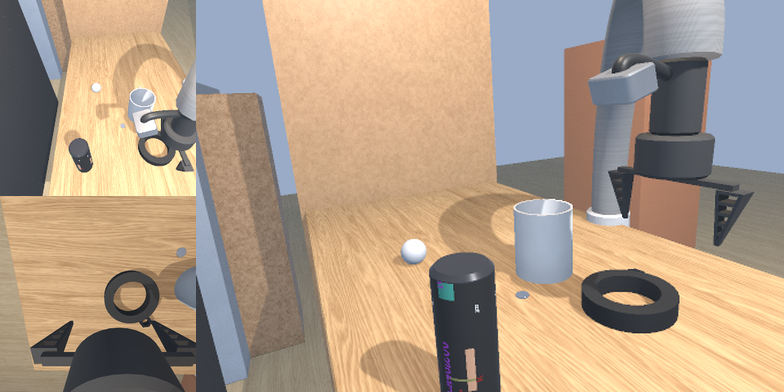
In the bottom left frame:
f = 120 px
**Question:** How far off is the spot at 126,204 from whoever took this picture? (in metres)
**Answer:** It's about 0.212 m away.

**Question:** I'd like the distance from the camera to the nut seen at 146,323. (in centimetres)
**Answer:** It's about 27.9 cm away.

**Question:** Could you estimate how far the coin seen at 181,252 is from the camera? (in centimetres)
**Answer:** Looks like 23.0 cm.

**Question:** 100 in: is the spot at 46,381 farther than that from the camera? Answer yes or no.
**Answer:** No.

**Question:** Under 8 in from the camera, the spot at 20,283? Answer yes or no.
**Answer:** No.

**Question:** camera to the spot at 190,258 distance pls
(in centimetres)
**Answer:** It's about 23.5 cm away.

